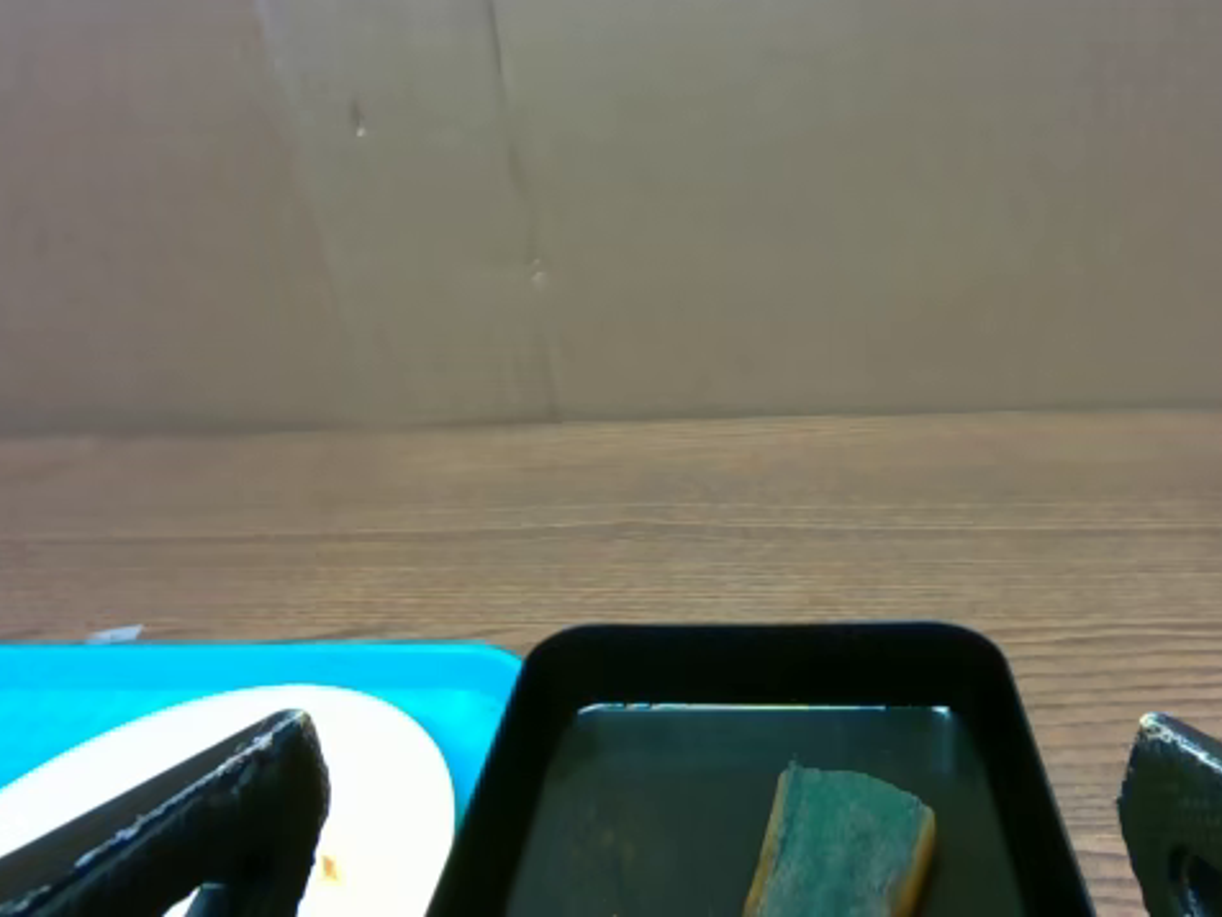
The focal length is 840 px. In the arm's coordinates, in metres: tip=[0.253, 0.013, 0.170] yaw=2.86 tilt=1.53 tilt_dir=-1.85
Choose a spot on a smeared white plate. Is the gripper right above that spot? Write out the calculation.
Smeared white plate: pixel (386, 830)
Where the gripper would land: below the picture
Offset right in the picture ≈ -0.130 m
Offset up in the picture ≈ 0.135 m
Picture right, in the arm's axes = (cos(yaw), sin(yaw)) = (cos(2.86), sin(2.86)) = (-0.961, 0.278)
Picture up, in the arm's axes = (-sin(yaw), cos(yaw)) = (-0.278, -0.961)
Move = offset right × picture right + offset up × picture up = -0.130 × (-0.961, 0.278) + 0.135 × (-0.278, -0.961) = (0.087, -0.166) m
Goal = tip + move = (0.253, 0.013) + (0.087, -0.166) = (0.340, -0.153) m
Length of the move = √(0.087² + (-0.166)²) = 0.187 m
Lined up (within 0.02 m)? 0.187 ≥ 0.02, so no
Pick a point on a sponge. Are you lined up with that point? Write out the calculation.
Sponge: pixel (848, 828)
Where the gripper would land: below the picture
Offset right in the picture ≈ 0.032 m
Offset up in the picture ≈ 0.115 m
Picture right, in the arm's axes = (cos(yaw), sin(yaw)) = (cos(2.86), sin(2.86)) = (-0.961, 0.278)
Picture up, in the arm's axes = (-sin(yaw), cos(yaw)) = (-0.278, -0.961)
Move = offset right × picture right + offset up × picture up = 0.032 × (-0.961, 0.278) + 0.115 × (-0.278, -0.961) = (-0.063, -0.102) m
Goal = tip + move = (0.253, 0.013) + (-0.063, -0.102) = (0.190, -0.089) m
Length of the move = √((-0.063)² + (-0.102)²) = 0.120 m
Lined up (within 0.02 m)? 0.120 ≥ 0.02, so no
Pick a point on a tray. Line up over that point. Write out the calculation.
Tray: pixel (11, 702)
Where the gripper would land: below the picture
Offset right in the picture ≈ -0.338 m
Offset up in the picture ≈ 0.218 m
Picture right, in the arm's axes = (cos(yaw), sin(yaw)) = (cos(2.86), sin(2.86)) = (-0.961, 0.278)
Picture up, in the arm's axes = (-sin(yaw), cos(yaw)) = (-0.278, -0.961)
Move = offset right × picture right + offset up × picture up = -0.338 × (-0.961, 0.278) + 0.218 × (-0.278, -0.961) = (0.264, -0.303) m
Goal = tip + move = (0.253, 0.013) + (0.264, -0.303) = (0.517, -0.290) m
Length of the move = √(0.264² + (-0.303)²) = 0.402 m
Lined up before the move (within 0.02 m)? 0.402 ≥ 0.02, so no
